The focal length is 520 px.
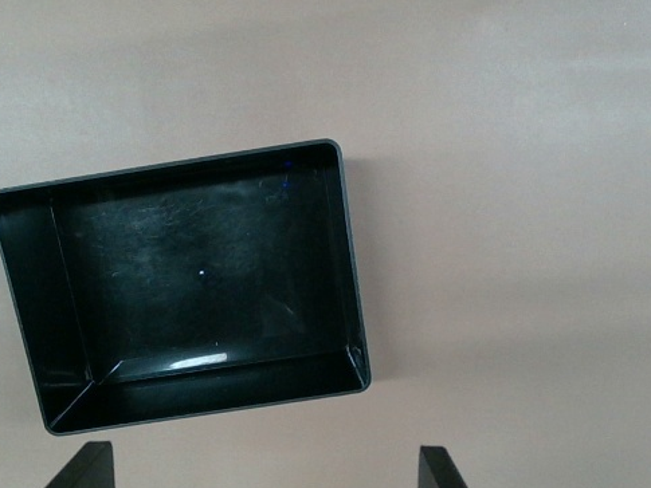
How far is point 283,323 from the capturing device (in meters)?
0.564

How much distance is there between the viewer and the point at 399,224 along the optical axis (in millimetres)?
575

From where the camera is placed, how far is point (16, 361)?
567 mm

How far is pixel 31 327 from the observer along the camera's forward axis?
0.467m

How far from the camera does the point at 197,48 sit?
0.541 m

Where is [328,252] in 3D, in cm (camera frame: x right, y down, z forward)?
(0.2, 1.0, 55.7)

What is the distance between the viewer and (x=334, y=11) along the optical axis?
0.545m

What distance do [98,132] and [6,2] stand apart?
0.156 metres

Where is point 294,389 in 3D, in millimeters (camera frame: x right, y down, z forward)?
(-30, 141, 493)

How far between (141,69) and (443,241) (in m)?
0.371

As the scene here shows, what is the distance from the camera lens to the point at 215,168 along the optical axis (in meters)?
0.505

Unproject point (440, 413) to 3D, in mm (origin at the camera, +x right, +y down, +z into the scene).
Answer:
(135, 200, 604)

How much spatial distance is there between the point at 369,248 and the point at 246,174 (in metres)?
0.156

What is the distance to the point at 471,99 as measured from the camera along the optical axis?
0.564m

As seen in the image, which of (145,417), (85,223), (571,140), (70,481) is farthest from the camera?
(571,140)

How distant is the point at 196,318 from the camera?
55.7 centimetres

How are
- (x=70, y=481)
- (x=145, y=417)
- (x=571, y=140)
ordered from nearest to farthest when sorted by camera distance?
(x=70, y=481) → (x=145, y=417) → (x=571, y=140)

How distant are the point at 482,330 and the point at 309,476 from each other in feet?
0.875

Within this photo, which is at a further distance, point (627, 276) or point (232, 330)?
point (627, 276)

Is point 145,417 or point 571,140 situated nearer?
point 145,417

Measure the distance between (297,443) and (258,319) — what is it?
0.528ft

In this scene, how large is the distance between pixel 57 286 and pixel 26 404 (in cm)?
16.5
